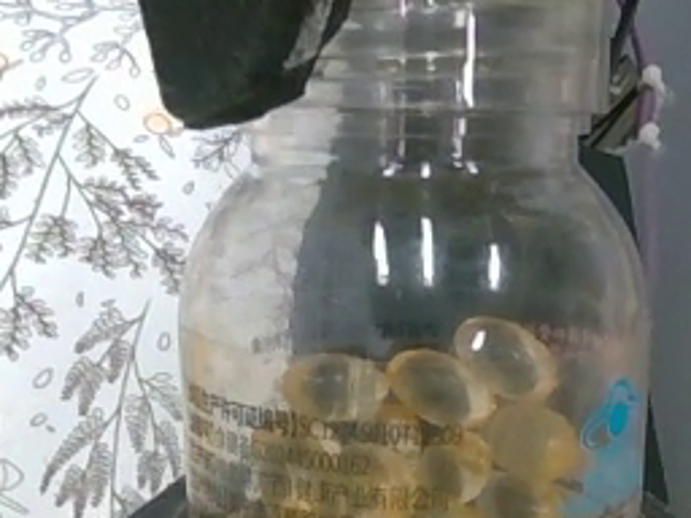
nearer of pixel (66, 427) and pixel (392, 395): Pixel (392, 395).
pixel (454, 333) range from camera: 0.09 m.
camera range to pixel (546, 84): 0.09 m.
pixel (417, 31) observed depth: 0.09 m.
